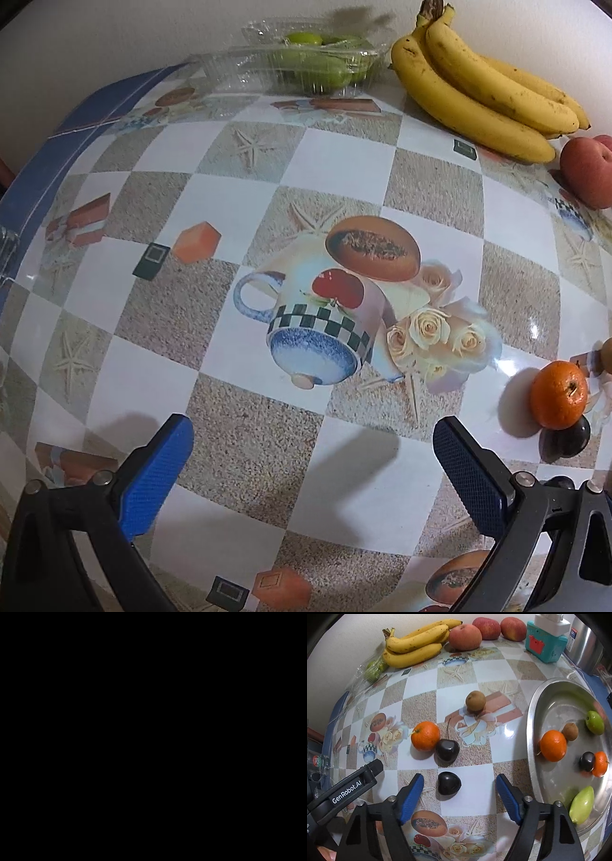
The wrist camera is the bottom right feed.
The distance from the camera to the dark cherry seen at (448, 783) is 11.4 cm.
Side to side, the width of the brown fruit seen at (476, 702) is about 2.5 cm.
